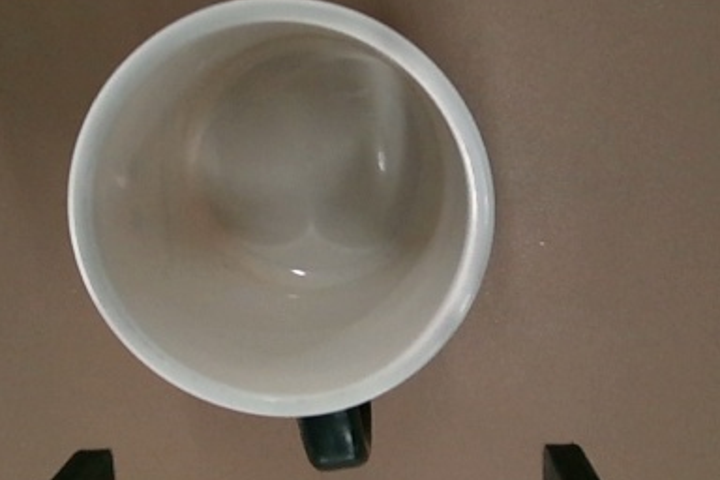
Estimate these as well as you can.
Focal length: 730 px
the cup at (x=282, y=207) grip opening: 4in
